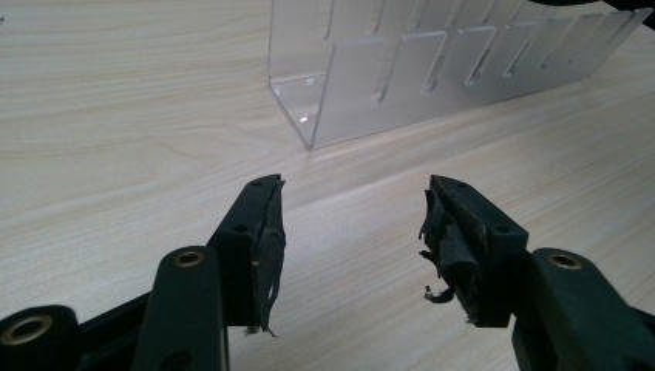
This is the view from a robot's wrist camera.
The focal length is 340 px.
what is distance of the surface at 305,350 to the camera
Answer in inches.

5.4

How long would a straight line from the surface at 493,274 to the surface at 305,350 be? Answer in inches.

3.6

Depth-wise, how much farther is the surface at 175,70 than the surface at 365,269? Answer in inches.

2.3

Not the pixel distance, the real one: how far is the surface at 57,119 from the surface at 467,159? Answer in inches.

9.6

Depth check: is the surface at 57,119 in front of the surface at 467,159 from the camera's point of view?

yes

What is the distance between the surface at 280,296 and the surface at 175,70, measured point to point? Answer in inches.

6.5

